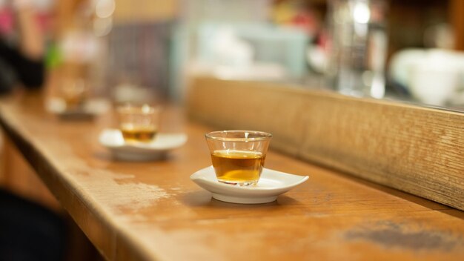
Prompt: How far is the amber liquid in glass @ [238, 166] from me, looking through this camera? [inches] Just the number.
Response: 40.0

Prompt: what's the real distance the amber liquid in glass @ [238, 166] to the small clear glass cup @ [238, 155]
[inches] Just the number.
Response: 0.6

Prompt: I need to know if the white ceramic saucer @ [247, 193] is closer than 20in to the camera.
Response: Nope

